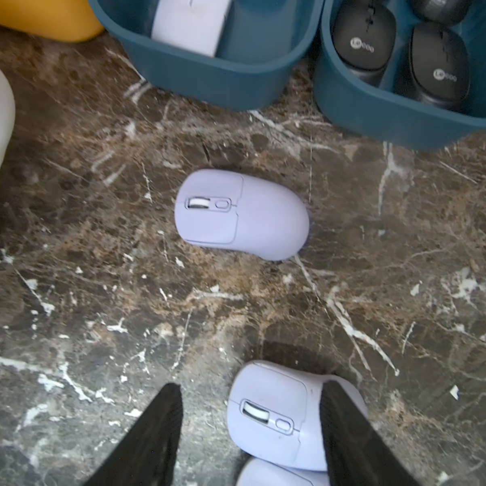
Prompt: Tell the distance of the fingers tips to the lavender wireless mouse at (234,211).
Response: Looks like 0.128 m.

